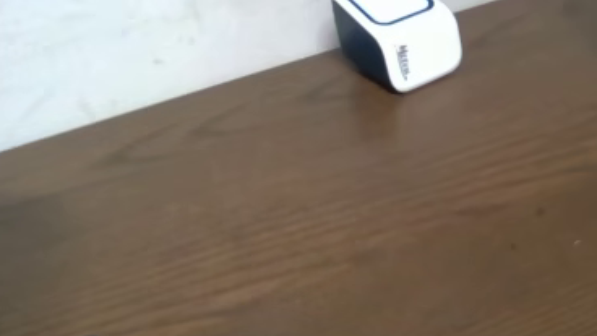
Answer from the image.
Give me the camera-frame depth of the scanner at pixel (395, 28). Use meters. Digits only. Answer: 0.473
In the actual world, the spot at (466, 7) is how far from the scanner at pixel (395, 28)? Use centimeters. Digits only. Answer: 22.4
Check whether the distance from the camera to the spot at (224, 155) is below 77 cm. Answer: Yep
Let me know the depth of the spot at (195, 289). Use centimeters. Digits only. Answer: 34.6
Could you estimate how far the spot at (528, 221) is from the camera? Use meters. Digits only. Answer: 0.327
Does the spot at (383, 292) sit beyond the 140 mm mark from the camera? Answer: Yep
